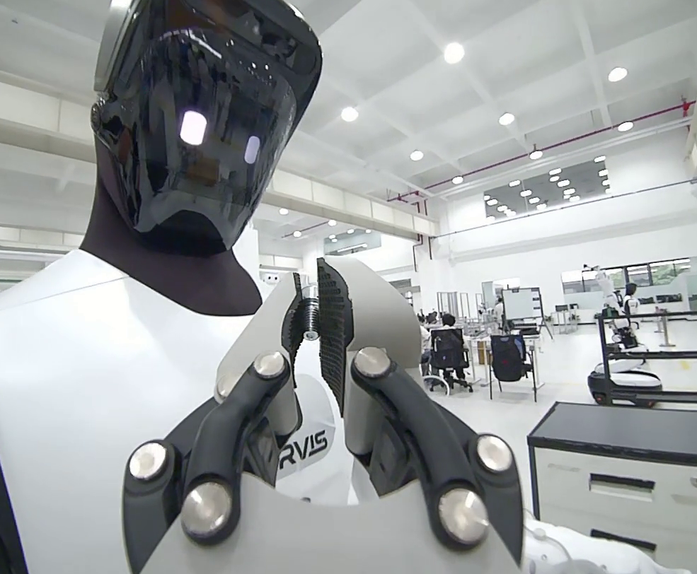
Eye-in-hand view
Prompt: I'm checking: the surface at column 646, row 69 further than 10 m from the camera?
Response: no

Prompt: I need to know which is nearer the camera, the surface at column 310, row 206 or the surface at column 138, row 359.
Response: the surface at column 138, row 359

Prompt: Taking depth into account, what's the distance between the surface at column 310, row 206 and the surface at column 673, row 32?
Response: about 6.30 m

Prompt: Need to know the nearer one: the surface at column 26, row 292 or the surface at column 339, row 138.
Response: the surface at column 26, row 292

